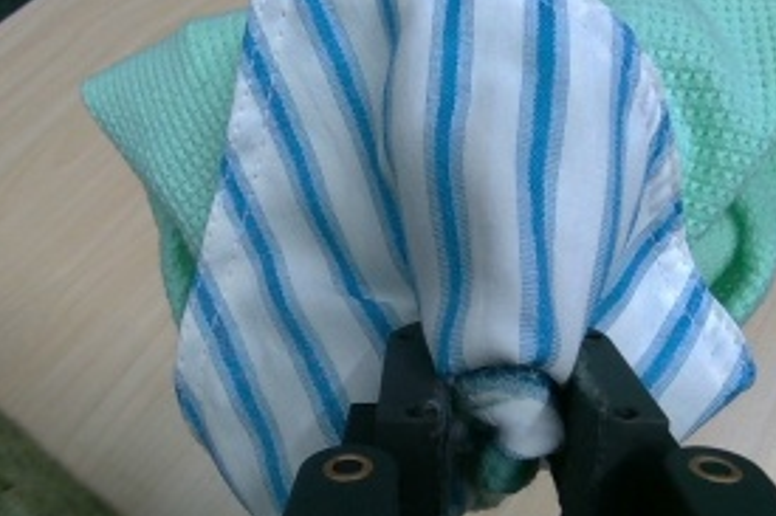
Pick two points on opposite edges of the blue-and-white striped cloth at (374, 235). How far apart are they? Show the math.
Physical span ≈ 7.7 cm
Edges: (198, 274), (675, 169)
Apparent span = √((675 − 198)² + (274 − 169)²) = 488 px
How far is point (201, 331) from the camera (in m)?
0.100
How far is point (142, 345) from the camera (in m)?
0.292
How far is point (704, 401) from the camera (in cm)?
10.0
